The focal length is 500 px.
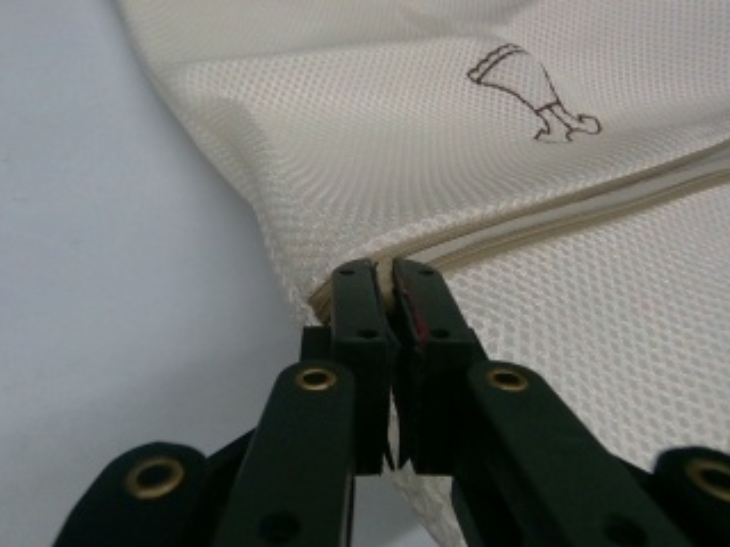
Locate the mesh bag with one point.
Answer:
(487,147)

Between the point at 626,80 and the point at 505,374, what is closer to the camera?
the point at 505,374

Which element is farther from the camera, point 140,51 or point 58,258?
point 140,51

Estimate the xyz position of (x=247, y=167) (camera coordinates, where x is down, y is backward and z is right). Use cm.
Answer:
(-4.3, -20.0, -4.8)

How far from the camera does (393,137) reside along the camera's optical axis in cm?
23.7

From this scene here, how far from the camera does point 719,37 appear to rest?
317 millimetres

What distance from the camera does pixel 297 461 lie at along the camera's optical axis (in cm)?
5.7

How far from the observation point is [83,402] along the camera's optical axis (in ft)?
0.518

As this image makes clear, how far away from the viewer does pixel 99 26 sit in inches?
10.78

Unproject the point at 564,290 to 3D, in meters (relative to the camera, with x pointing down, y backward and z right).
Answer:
(0.007, -0.194, 0.076)

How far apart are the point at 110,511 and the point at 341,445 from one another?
1.05 inches

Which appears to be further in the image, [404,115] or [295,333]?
[404,115]

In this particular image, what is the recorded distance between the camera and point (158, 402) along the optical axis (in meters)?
0.164

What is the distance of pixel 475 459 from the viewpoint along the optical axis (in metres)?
0.071

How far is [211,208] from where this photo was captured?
21.7 centimetres

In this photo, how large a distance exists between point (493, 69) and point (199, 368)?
0.223 metres

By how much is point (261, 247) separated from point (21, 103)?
0.140 metres

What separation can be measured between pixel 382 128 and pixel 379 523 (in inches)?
6.68
